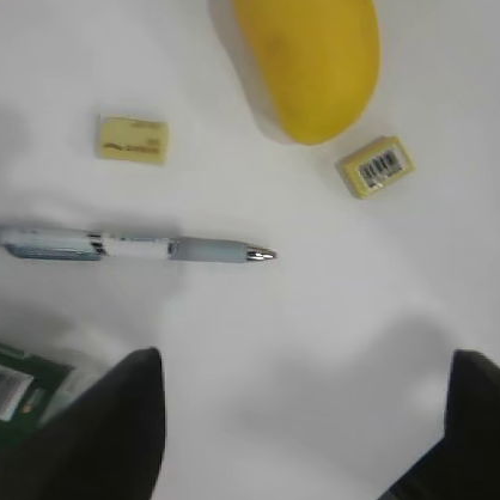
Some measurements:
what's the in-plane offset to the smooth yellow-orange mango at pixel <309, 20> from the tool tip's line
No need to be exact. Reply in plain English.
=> For the TCP to aim directly at the smooth yellow-orange mango at pixel <309, 20>, the required in-plane correction is 0 cm to the right and 7 cm up.
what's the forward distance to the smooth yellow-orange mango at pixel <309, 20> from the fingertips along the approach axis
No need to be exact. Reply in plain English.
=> Moving straight along its axis, the tool tip reaches the level of the smooth yellow-orange mango at pixel <309, 20> after 18 cm.
